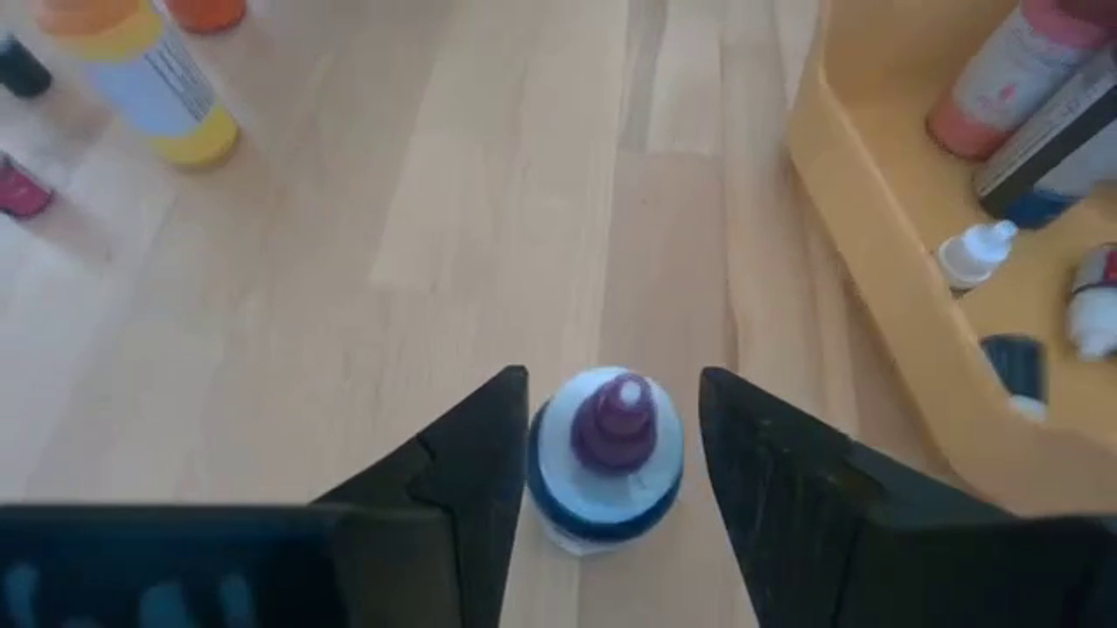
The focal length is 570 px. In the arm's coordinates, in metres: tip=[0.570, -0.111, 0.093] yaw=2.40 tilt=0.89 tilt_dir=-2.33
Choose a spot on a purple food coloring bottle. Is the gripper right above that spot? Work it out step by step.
Purple food coloring bottle: at (604, 457)
Going straight down, the gripper lands at: (612, 407)
Offset right in the picture ≈ -0.002 m
Offset up in the picture ≈ -0.007 m
Picture right, in the arm's axes = (cos(yaw), sin(yaw)) = (cos(2.40), sin(2.40)) = (-0.737, 0.675)
Picture up, in the arm's axes = (-sin(yaw), cos(yaw)) = (-0.675, -0.737)
Move = offset right × picture right + offset up × picture up = -0.002 × (-0.737, 0.675) + (-0.007) × (-0.675, -0.737) = (0.006, 0.004) m
Goal = tip + move = (0.570, -0.111) + (0.006, 0.004) = (0.576, -0.107) m
Distance to move = √(0.006² + 0.004²) = 0.007 m
Lined up (within 0.02 m)? 0.007 < 0.02, so yes
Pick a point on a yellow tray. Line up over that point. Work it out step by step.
Yellow tray: at (873, 192)
Going straight down, the gripper lands at: (612, 407)
Offset right in the picture ≈ 0.091 m
Offset up in the picture ≈ 0.084 m
Picture right, in the arm's axes = (cos(yaw), sin(yaw)) = (cos(2.40), sin(2.40)) = (-0.737, 0.675)
Picture up, in the arm's axes = (-sin(yaw), cos(yaw)) = (-0.675, -0.737)
Move = offset right × picture right + offset up × picture up = 0.091 × (-0.737, 0.675) + 0.084 × (-0.675, -0.737) = (-0.124, 0.000) m
Goal = tip + move = (0.570, -0.111) + (-0.124, 0.000) = (0.446, -0.111) m
Distance to move = √((-0.124)² + 0.000²) = 0.124 m
Already lined up (within 0.02 m)? 0.124 ≥ 0.02, so no
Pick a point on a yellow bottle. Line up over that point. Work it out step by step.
Yellow bottle: at (150, 79)
Going straight down, the gripper lands at: (612, 407)
Offset right in the picture ≈ -0.156 m
Offset up in the picture ≈ 0.133 m
Picture right, in the arm's axes = (cos(yaw), sin(yaw)) = (cos(2.40), sin(2.40)) = (-0.737, 0.675)
Picture up, in the arm's axes = (-sin(yaw), cos(yaw)) = (-0.675, -0.737)
Move = offset right × picture right + offset up × picture up = -0.156 × (-0.737, 0.675) + 0.133 × (-0.675, -0.737) = (0.025, -0.203) m
Goal = tip + move = (0.570, -0.111) + (0.025, -0.203) = (0.595, -0.314) m
Distance to move = √(0.025² + (-0.203)²) = 0.205 m
Already lined up (within 0.02 m)? 0.205 ≥ 0.02, so no
